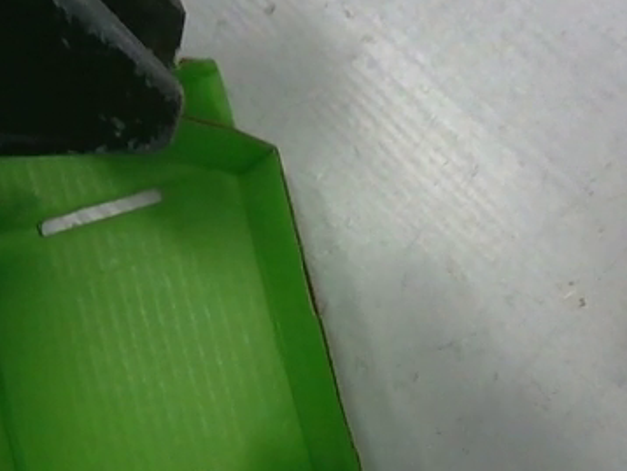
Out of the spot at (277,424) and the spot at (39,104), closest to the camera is the spot at (39,104).
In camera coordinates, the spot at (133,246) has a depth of 17.0 centimetres.
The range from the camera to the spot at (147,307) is 16.9 centimetres.
